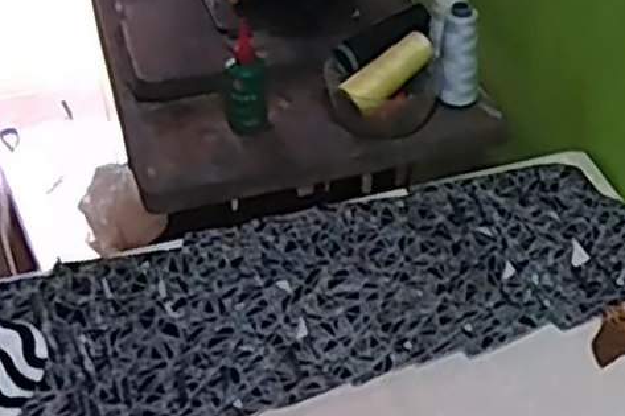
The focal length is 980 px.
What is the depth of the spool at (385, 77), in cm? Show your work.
Endpoints: (350, 101), (430, 41)
Actual size: about 10.4 cm
Size in the image = sqrt((430 - 350)^2 + (101 - 41)^2) = 100 px
Distance = focal length * actual size / size in the image = 980 * 10.4 / 100 = 101.9 cm
